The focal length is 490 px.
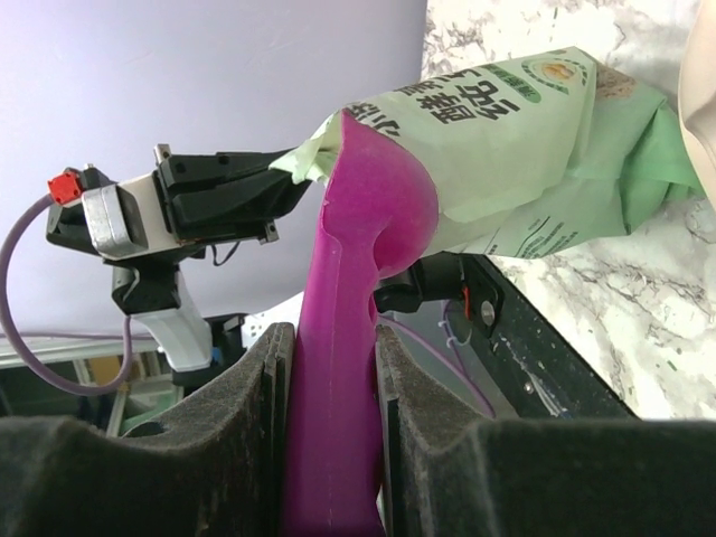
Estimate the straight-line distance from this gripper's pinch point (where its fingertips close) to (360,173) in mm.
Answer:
67

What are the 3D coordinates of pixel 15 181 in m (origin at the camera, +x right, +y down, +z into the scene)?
(-0.521, -0.132, 0.725)

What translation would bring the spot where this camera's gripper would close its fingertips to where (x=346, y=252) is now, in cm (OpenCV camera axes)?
(0.3, -2.5, 1.0)

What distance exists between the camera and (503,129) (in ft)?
0.828

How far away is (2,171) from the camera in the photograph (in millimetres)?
714

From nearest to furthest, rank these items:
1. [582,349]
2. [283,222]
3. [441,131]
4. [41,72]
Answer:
[441,131], [582,349], [41,72], [283,222]

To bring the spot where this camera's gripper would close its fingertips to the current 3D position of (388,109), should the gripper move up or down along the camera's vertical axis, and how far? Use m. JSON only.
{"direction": "up", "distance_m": 0.101}

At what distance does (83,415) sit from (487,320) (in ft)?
9.742

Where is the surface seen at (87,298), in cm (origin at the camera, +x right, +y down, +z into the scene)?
(-47.0, 5.2, 83.5)

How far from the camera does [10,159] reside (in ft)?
2.327

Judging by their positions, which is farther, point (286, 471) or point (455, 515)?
point (286, 471)

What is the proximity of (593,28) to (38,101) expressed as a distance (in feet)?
2.330

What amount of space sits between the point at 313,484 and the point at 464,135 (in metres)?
0.200

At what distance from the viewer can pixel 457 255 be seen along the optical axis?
629 millimetres

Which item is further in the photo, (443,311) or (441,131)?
(443,311)

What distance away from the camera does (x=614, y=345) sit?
1.264 feet

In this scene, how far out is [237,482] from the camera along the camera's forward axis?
6.9 cm

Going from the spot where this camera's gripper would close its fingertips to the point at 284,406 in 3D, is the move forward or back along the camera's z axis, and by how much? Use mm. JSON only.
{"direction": "back", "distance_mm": 44}

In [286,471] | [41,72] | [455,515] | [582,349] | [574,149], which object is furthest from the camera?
[41,72]

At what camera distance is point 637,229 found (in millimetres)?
353

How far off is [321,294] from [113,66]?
27.65 inches

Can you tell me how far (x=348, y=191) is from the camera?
0.592 feet

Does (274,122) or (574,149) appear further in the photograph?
(274,122)

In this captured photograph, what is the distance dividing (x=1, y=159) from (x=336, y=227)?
0.762 m

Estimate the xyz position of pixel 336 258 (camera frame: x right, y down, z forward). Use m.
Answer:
(-0.007, -0.003, 0.155)

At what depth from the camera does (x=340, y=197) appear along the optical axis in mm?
179

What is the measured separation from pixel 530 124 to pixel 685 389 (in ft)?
0.702
